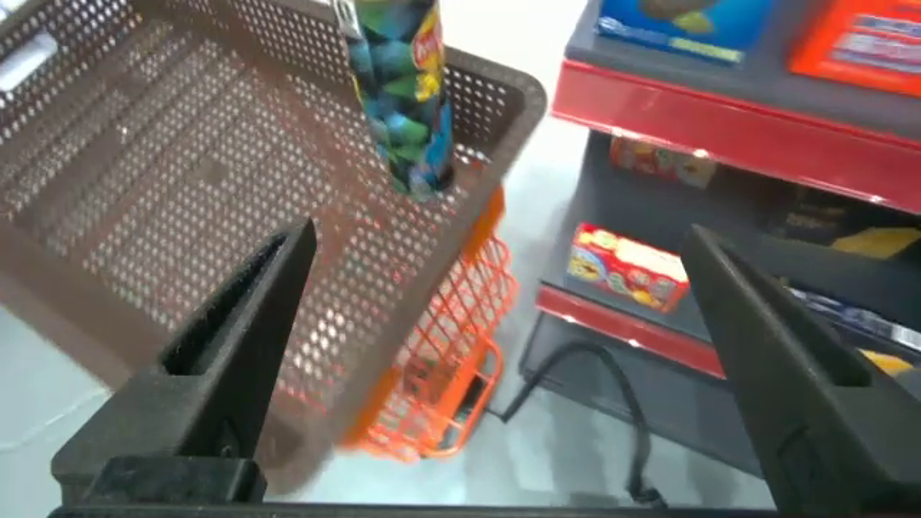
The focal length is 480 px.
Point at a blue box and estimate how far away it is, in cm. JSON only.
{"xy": [708, 29], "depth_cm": 29.6}
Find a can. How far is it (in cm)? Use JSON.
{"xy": [392, 28], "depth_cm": 27.7}
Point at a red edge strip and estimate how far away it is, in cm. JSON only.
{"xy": [567, 307], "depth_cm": 71.8}
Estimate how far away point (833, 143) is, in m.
0.295
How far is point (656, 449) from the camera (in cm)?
101.8
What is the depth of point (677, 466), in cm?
100.6
